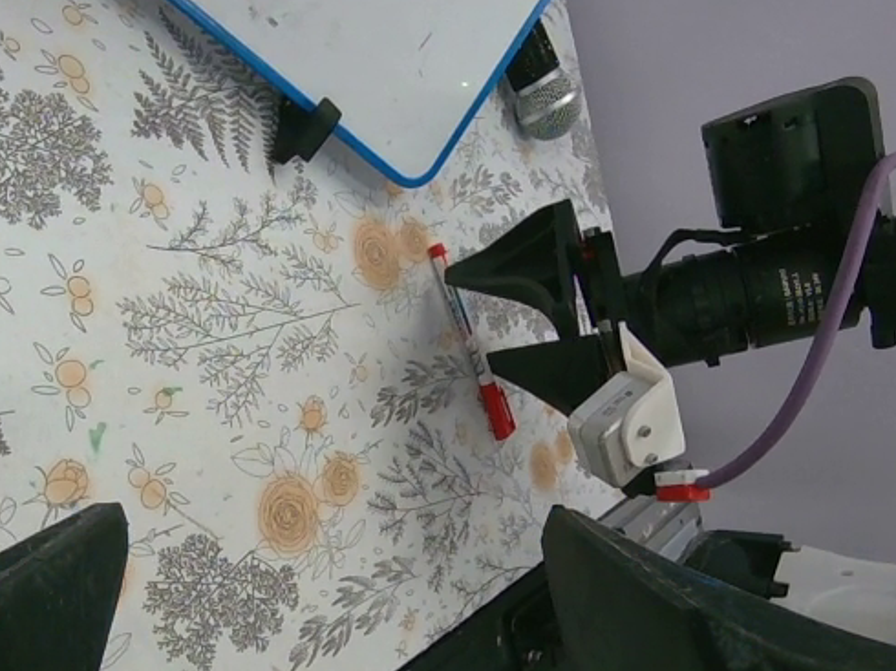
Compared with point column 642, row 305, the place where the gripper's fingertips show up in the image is lower.
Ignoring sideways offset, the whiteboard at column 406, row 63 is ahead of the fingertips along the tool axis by 31.5 cm.
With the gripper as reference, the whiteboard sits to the right.
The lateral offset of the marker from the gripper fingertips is 10.9 cm right.
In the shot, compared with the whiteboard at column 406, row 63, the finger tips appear lower.
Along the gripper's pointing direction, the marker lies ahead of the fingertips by 24.6 cm.
